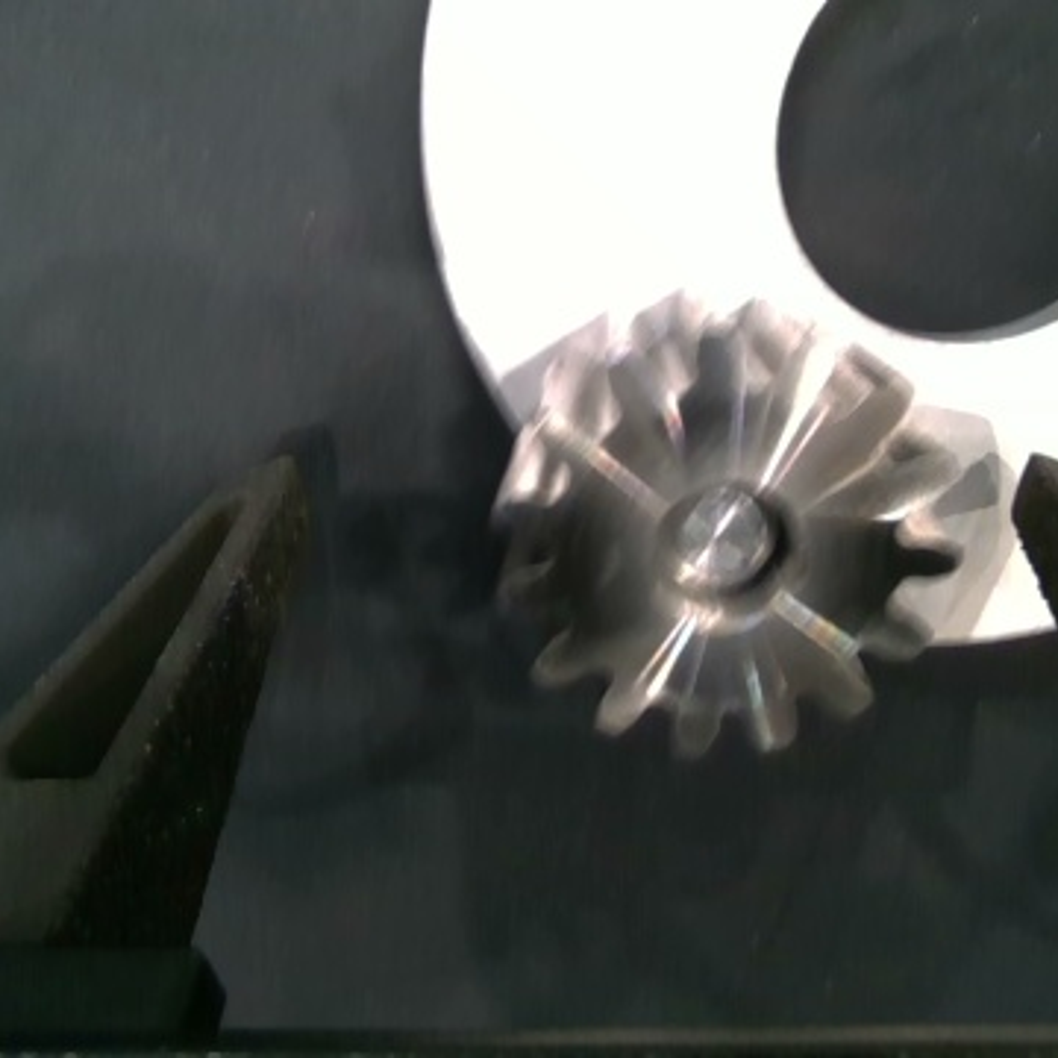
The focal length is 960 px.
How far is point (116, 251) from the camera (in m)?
0.135
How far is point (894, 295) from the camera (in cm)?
12.9
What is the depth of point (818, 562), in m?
0.104
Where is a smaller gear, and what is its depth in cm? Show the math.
Pixel: (730, 474)
Edges: (663, 708), (800, 323)
Apparent size = sqrt((800 - 663)^2 + (708 - 323)^2) = 409 px
True size ≈ 4.6 cm
Depth = focal length * true size / apparent size = 960 * 4.6 / 409 = 10.8 cm
